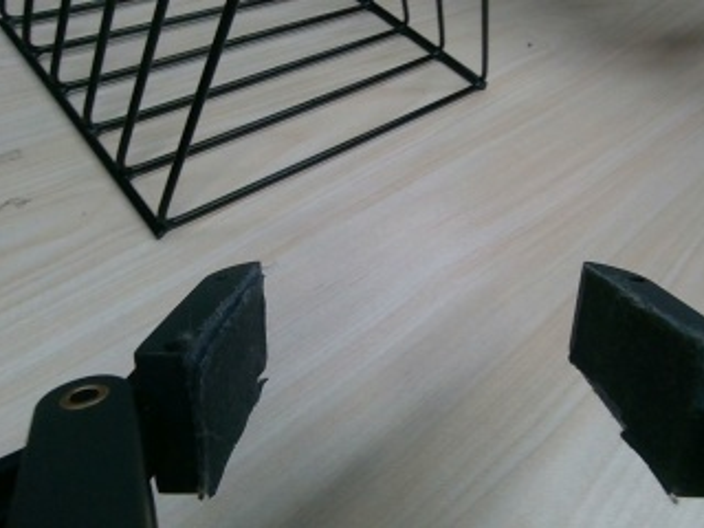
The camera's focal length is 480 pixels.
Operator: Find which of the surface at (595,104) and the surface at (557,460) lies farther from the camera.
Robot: surface at (595,104)
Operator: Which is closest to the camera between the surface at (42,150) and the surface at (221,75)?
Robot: surface at (42,150)
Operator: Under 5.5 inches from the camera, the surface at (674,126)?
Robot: No.
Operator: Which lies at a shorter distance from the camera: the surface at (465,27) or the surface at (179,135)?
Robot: surface at (179,135)
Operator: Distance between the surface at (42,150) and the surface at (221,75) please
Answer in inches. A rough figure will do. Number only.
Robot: 4
